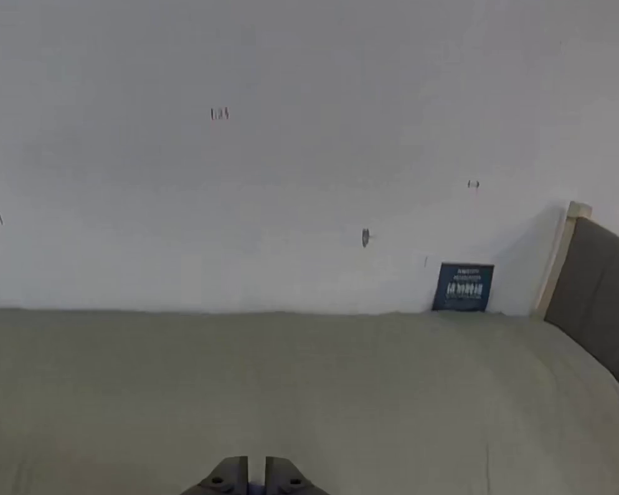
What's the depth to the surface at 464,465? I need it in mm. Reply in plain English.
Along the camera's viewing axis, the surface at 464,465 is 439mm out.

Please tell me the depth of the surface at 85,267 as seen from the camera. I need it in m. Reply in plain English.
The distance from the camera to the surface at 85,267 is 0.787m.

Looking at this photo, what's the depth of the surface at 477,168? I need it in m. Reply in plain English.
In camera coordinates, the surface at 477,168 has a depth of 0.818m.

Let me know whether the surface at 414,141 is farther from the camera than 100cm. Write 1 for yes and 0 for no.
0

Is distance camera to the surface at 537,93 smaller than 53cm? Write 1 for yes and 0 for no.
0

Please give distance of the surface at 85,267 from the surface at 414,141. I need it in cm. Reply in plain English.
distance from the surface at 85,267 to the surface at 414,141 is roughly 86.3cm

